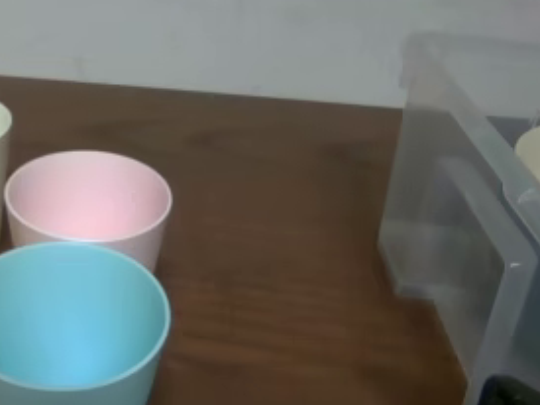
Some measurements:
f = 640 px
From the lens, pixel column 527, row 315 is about 265 mm away.
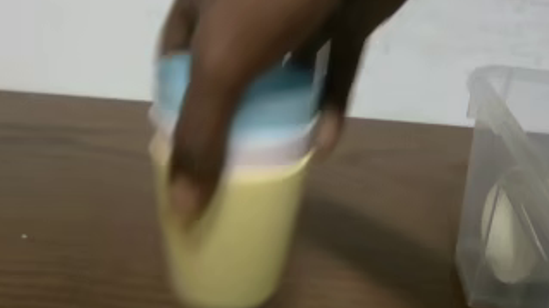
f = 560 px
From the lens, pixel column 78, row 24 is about 590 mm away.
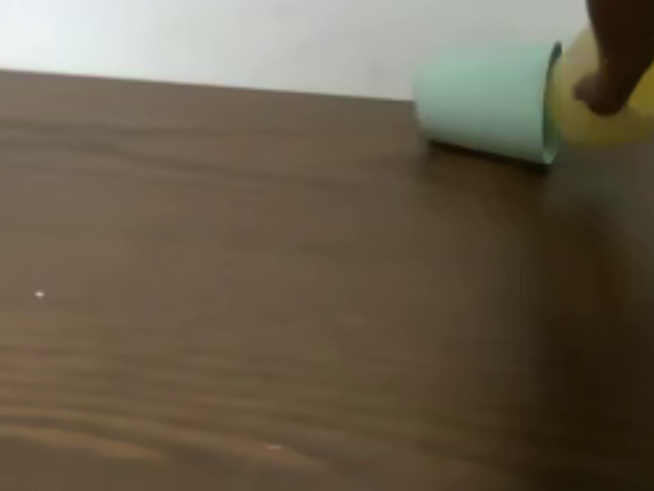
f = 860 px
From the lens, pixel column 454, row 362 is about 369 mm away.
